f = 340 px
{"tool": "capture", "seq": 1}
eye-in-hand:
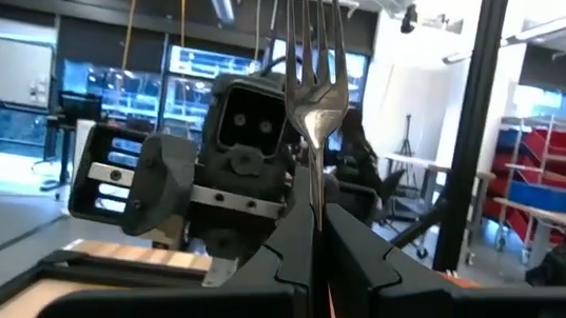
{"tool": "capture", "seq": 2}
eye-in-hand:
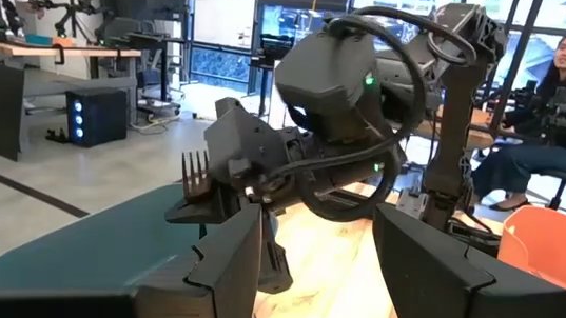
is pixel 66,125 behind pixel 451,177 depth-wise yep
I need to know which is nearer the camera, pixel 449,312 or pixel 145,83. pixel 449,312
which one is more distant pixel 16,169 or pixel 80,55 pixel 80,55
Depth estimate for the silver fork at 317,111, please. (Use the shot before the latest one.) approx. 0.4 feet
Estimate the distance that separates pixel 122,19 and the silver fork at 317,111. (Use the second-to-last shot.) approx. 16.2 feet
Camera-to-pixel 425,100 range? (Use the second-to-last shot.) approx. 14.1 feet
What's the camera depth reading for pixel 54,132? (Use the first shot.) approx. 14.0 feet
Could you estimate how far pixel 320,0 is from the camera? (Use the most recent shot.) approx. 14.7 feet
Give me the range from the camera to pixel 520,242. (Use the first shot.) approx. 11.9 feet
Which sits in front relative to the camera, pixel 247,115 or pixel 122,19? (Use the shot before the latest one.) pixel 247,115
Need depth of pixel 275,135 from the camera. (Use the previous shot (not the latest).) approx. 0.8 feet
